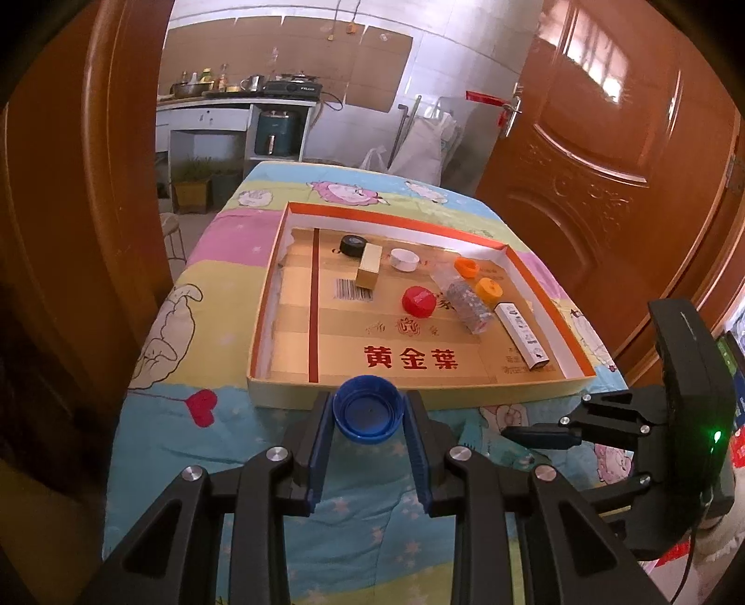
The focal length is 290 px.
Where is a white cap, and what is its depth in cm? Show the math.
Position in the image: (404, 258)
Edge pixels: (389, 257), (418, 264)
Apparent size = √((418 - 389)² + (264 - 257)²) = 30 px
Real size ≈ 3.0 cm
Depth = focal length × real size / apparent size = 290 × 3.0 / 30 = 29.0 cm
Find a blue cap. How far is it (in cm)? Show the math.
Position in the image: (368, 419)
Edge pixels: (368, 375), (368, 444)
Apparent size = 444 - 375 = 69 px
Real size ≈ 3.0 cm
Depth = focal length × real size / apparent size = 290 × 3.0 / 69 = 12.6 cm
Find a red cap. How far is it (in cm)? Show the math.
Position in the image: (419, 302)
Edge pixels: (404, 293), (433, 310)
Apparent size = √((433 - 404)² + (310 - 293)²) = 34 px
Real size ≈ 3.0 cm
Depth = focal length × real size / apparent size = 290 × 3.0 / 34 = 25.6 cm
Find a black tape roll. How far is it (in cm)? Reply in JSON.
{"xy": [353, 245], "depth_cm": 28.6}
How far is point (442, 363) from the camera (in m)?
0.219
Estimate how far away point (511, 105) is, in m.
0.724
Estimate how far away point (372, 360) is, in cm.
20.6
